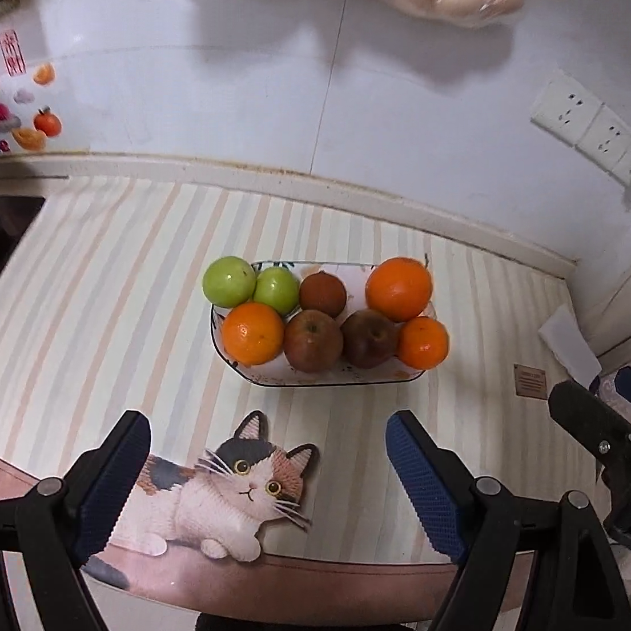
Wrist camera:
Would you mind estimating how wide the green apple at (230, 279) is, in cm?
5.6

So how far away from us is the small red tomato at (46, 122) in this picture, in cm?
43.5

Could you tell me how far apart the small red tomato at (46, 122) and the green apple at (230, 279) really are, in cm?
44.7

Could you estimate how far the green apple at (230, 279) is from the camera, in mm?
352

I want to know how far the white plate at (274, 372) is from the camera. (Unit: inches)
14.7

